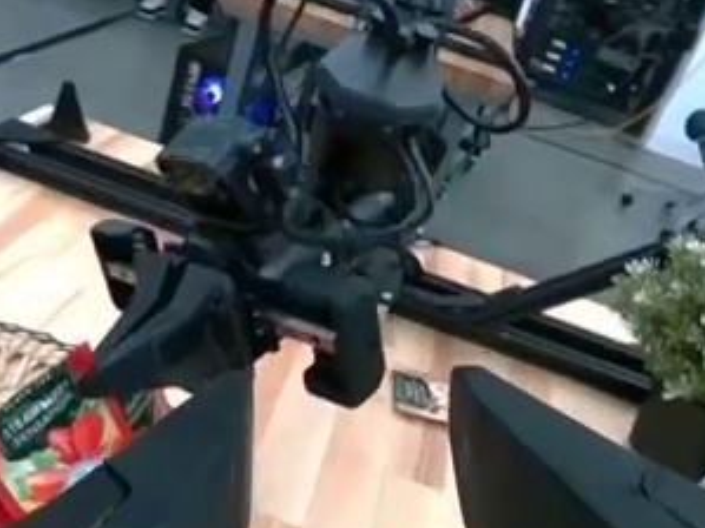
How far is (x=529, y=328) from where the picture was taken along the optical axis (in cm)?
76.4

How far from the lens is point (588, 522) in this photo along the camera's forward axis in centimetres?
6.8

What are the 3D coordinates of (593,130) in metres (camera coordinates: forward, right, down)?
(4.612, 1.392, -0.778)

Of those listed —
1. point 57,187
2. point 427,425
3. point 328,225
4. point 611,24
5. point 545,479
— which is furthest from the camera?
point 611,24

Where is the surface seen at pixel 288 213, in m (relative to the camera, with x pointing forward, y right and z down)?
(0.369, -0.032, -0.024)

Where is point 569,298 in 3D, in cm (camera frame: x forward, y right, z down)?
(71.2, 19.4, 3.1)

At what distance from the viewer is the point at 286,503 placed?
481mm

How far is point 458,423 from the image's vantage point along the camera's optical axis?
0.102m

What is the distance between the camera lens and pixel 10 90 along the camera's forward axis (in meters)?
2.999

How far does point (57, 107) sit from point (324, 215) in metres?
0.532

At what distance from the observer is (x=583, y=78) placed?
4429 mm

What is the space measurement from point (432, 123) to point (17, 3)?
4.306m

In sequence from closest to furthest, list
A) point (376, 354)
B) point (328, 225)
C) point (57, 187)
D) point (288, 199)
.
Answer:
point (376, 354), point (288, 199), point (328, 225), point (57, 187)

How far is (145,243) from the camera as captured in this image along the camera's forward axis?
1.344ft

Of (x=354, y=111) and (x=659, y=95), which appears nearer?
(x=354, y=111)

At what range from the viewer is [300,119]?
40.6 cm

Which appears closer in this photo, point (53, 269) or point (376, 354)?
point (376, 354)

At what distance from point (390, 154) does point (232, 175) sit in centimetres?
8.5

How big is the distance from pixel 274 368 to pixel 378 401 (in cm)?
8.6

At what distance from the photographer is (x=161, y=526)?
62 millimetres

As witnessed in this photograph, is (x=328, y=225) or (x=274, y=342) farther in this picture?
(x=328, y=225)

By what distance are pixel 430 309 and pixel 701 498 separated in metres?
0.667

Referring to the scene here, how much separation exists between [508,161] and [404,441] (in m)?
3.669
